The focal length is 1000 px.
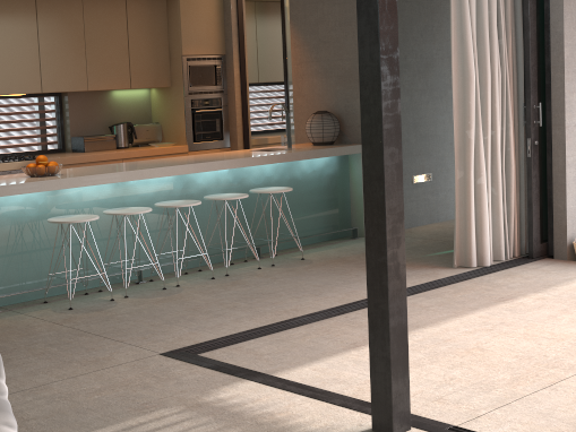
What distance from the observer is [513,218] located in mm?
8240

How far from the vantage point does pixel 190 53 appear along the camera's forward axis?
1066cm

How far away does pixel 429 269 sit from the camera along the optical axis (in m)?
7.97

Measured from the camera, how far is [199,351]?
5863 millimetres

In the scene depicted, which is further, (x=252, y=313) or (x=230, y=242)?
(x=230, y=242)

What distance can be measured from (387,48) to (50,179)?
391 centimetres

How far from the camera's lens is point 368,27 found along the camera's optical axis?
415cm

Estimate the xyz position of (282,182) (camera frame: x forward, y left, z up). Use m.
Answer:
(9.14, 0.05, 0.31)

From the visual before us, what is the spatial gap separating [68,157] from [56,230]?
2292 mm

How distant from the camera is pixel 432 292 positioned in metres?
7.24

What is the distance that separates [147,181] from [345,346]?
287cm

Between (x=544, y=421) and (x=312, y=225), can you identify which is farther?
(x=312, y=225)

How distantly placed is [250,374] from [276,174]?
3951 millimetres

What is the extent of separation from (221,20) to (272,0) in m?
0.98

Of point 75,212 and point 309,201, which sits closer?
point 75,212

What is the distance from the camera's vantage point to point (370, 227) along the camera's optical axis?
428cm

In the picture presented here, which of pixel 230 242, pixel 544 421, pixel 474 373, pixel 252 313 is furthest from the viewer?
pixel 230 242

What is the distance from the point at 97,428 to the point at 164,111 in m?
6.69

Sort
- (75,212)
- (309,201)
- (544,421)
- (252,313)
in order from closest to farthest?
(544,421) < (252,313) < (75,212) < (309,201)

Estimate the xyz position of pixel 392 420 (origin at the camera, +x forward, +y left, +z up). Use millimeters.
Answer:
(4331, -447, -877)

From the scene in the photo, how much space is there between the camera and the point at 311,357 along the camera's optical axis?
5684mm

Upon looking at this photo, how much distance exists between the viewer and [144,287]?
775cm

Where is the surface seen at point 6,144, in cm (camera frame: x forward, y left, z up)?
(1009, 286, 73)
